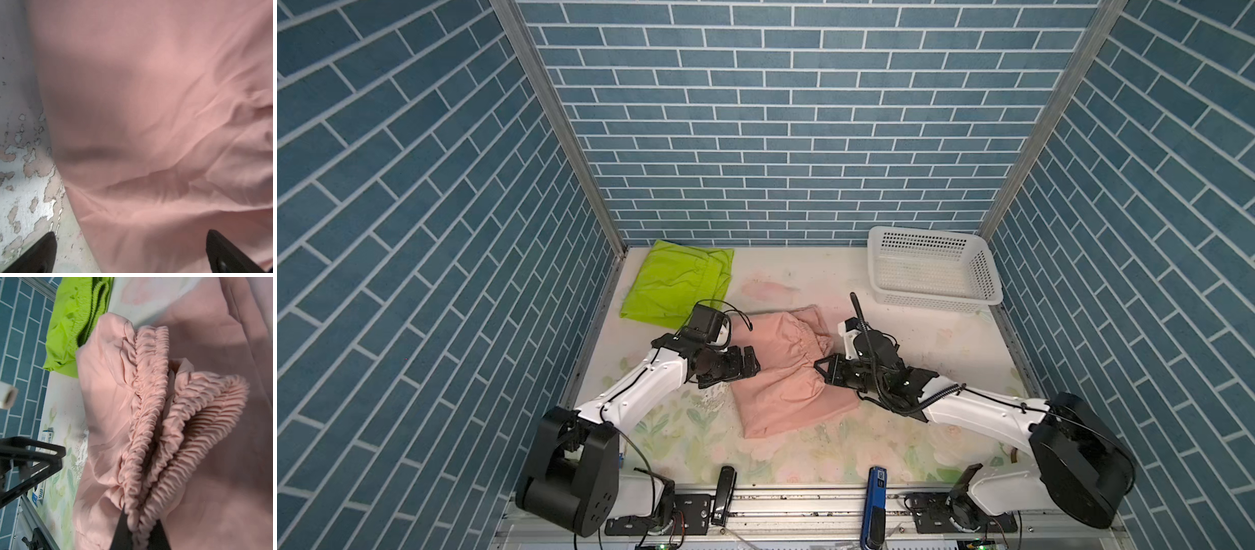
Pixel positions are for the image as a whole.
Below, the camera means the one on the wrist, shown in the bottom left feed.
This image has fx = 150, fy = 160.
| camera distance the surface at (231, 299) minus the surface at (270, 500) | 2.1 inches |
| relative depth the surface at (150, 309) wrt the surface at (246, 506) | 5.9 inches |
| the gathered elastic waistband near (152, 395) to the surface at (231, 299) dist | 5.6 inches |
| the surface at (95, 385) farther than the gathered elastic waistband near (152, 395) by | 5.6 inches |
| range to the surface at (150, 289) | 10.8 inches |
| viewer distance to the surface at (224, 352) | 5.8 inches |
